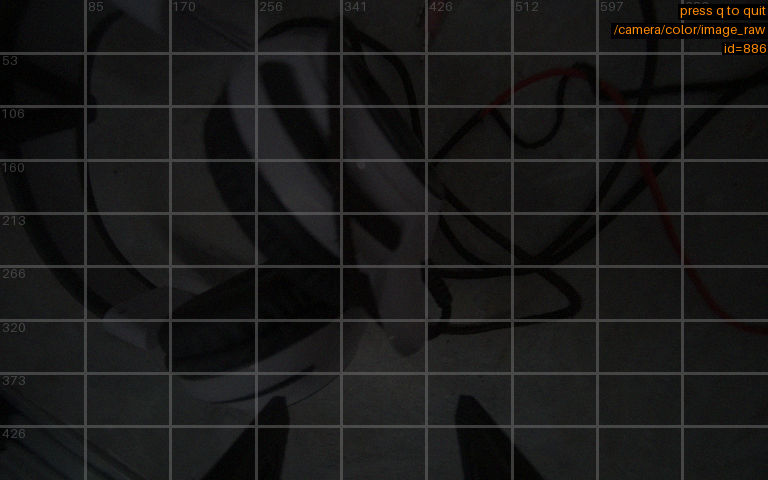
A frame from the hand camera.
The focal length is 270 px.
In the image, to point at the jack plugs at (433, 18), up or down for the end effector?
up
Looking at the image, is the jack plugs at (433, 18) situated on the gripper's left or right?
right
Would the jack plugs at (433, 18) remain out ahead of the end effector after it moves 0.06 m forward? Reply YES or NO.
YES
